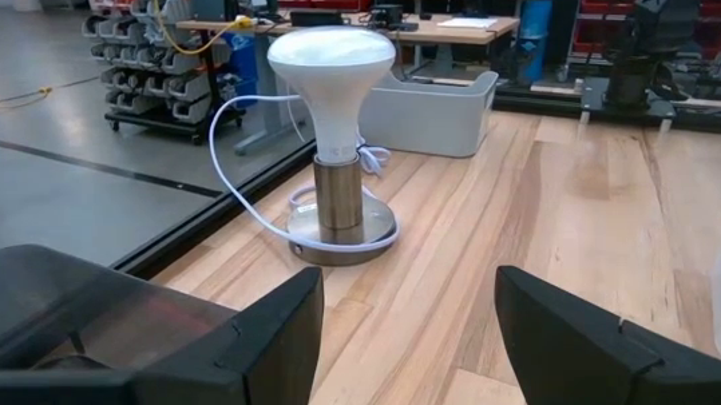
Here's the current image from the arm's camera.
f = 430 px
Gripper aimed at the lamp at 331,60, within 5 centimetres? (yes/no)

no

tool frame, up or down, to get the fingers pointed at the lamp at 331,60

up

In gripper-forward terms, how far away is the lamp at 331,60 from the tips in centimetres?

21.3

